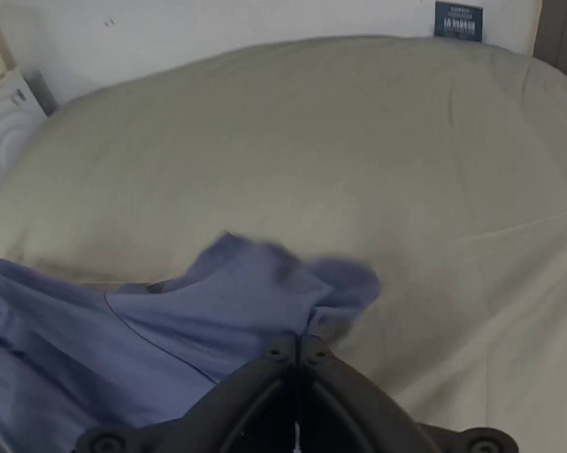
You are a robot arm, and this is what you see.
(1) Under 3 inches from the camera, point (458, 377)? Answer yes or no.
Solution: No.
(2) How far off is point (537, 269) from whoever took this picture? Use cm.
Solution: 18.8 centimeters.
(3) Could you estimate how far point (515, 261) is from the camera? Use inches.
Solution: 7.9 inches.
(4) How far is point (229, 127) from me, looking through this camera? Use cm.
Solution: 42.7 centimeters.
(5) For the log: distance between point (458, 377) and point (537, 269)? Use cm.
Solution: 14.0 centimeters.
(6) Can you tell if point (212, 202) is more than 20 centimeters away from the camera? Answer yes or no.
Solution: Yes.
